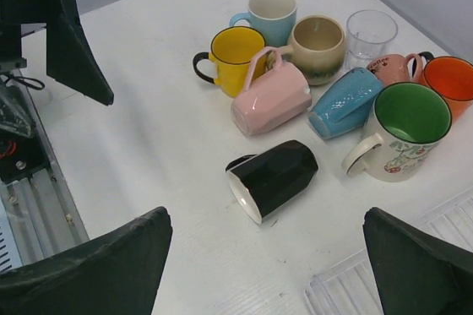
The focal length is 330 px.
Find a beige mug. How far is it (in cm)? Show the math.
Position in the image: (309, 55)
Edge pixels: (295, 23), (339, 70)
Size in pixels = sqrt((339 - 295)^2 + (70 - 23)^2) = 64 px
Physical size ≈ 10.5 cm
Distance = focal length * physical size / size in pixels = 330 * 10.5 / 64 = 54.1 cm
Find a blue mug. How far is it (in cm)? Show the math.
Position in the image: (272, 8)
Edge pixels: (248, 3), (292, 27)
Size in pixels = sqrt((292 - 248)^2 + (27 - 3)^2) = 50 px
Physical size ≈ 8.4 cm
Distance = focal length * physical size / size in pixels = 330 * 8.4 / 50 = 55.4 cm
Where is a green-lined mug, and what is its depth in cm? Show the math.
Position in the image: (409, 122)
Edge pixels: (378, 178), (426, 87)
Size in pixels = sqrt((426 - 378)^2 + (178 - 87)^2) = 103 px
Physical size ≈ 14.3 cm
Distance = focal length * physical size / size in pixels = 330 * 14.3 / 103 = 45.8 cm
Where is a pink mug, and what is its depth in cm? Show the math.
Position in the image: (268, 100)
Edge pixels: (231, 110), (299, 70)
Size in pixels = sqrt((299 - 231)^2 + (110 - 70)^2) = 79 px
Physical size ≈ 11.9 cm
Distance = focal length * physical size / size in pixels = 330 * 11.9 / 79 = 49.7 cm
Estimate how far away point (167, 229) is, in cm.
14.4
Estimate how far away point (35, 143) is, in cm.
53.5
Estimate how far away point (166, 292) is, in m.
0.431
